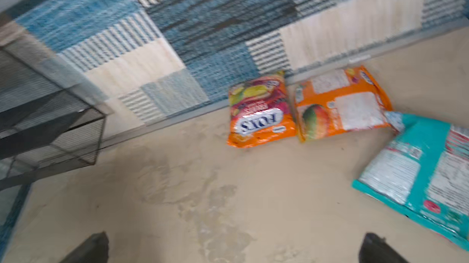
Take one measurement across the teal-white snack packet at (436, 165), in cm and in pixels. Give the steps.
Real span ≈ 12.8 cm
Edges: (412, 219), (455, 125)
Span in pixels = √((455 − 412)² + (219 − 125)²) = 103 px
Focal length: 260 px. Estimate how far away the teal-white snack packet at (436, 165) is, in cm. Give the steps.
Distance from the camera = focal length × real span ÷ span in pixels = 260 × 12.8 ÷ 103 = 32.3 cm
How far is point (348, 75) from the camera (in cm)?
46.5
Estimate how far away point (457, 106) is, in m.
0.396
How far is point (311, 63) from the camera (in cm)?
56.7
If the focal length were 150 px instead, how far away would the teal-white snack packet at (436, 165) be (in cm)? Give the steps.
Distance from the camera = focal length × real span ÷ span in pixels = 150 × 12.8 ÷ 103 = 18.6 cm
